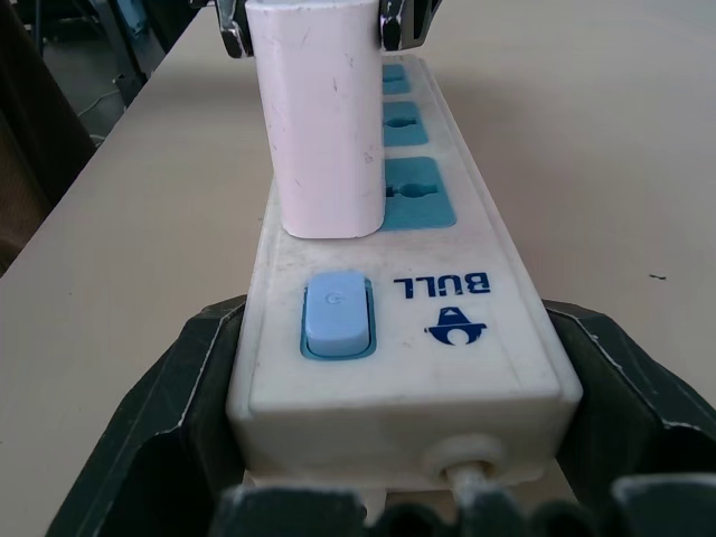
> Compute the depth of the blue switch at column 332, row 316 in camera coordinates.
Around 74 mm.
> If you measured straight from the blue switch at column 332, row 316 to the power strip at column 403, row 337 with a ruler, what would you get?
It comes to 12 mm.
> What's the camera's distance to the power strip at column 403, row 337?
74 mm, roughly.
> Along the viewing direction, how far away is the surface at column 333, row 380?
About 68 mm.
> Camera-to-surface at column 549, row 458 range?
Roughly 74 mm.
